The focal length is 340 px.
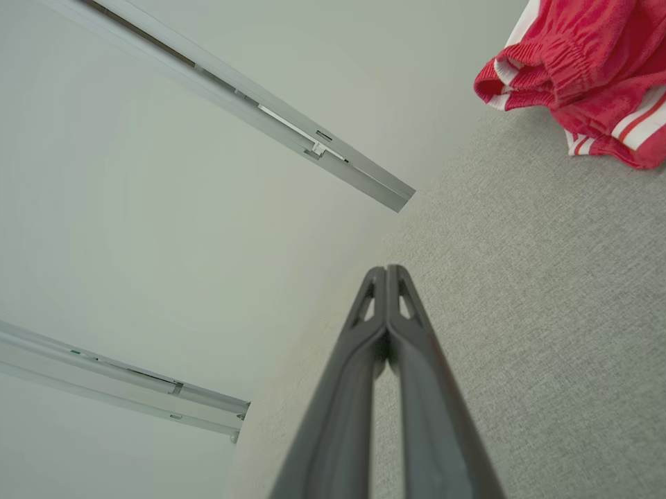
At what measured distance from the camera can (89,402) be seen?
4.001 feet

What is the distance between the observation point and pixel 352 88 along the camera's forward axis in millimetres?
658

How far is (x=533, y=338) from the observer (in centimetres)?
18.8

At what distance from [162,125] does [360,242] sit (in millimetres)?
505

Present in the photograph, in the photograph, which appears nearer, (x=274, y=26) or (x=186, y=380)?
(x=274, y=26)

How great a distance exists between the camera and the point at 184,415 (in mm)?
1262

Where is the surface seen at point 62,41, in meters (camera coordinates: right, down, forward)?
(-0.506, -0.391, 0.670)

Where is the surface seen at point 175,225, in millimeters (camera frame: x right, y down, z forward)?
(-384, -59, 891)

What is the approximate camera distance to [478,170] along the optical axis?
1.061 feet

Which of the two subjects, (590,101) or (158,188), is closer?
(590,101)

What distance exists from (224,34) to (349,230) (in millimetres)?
474

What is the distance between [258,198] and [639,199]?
2.467 feet

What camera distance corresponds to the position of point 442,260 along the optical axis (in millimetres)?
303

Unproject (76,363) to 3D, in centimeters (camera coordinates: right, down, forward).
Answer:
(-86.9, 38.9, 124.2)

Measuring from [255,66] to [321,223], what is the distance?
0.362 m

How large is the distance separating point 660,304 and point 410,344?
0.490 ft

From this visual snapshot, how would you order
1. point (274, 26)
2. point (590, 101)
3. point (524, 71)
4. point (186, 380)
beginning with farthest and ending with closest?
point (186, 380) → point (274, 26) → point (524, 71) → point (590, 101)

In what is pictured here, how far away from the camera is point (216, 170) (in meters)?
0.796

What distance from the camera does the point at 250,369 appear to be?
3.962 ft

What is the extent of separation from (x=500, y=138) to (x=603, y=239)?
17.8 centimetres

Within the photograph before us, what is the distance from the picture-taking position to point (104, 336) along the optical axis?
1.154 meters

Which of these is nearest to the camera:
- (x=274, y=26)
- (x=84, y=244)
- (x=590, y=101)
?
(x=590, y=101)

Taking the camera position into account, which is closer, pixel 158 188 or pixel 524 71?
pixel 524 71
